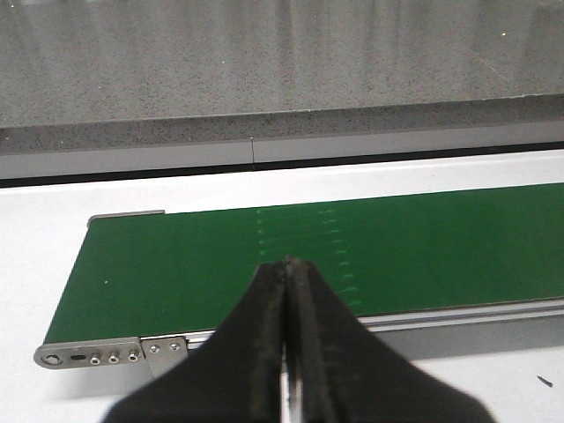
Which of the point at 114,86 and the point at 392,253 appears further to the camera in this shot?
the point at 114,86

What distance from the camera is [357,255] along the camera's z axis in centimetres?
40.8

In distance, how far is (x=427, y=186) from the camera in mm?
604

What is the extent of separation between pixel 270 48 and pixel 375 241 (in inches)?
18.64

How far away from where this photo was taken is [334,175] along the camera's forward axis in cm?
63.0

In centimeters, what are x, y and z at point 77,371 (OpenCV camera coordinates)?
(-18.5, 16.1, 39.6)

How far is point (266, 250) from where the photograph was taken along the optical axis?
41.6cm

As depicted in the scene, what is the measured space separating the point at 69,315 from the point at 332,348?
351 mm

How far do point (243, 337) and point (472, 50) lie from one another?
788mm

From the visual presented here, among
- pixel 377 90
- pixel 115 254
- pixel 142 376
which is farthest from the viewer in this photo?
pixel 377 90

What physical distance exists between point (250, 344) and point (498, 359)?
40.1cm

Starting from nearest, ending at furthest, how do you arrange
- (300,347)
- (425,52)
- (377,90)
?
(300,347)
(377,90)
(425,52)

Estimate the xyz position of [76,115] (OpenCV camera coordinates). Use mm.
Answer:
(-277, -105, 587)

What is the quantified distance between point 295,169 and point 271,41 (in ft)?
0.941

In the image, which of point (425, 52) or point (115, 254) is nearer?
point (115, 254)

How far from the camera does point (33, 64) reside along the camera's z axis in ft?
2.384

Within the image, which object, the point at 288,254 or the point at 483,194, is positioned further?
the point at 483,194

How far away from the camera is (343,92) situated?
624 millimetres

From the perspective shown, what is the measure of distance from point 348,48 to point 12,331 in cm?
63.6

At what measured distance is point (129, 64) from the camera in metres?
0.723

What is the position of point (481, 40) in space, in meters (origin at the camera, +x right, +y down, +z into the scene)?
(0.352, -0.272, 0.777)

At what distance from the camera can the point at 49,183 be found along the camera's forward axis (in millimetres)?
626

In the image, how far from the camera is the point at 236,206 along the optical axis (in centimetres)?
57.9
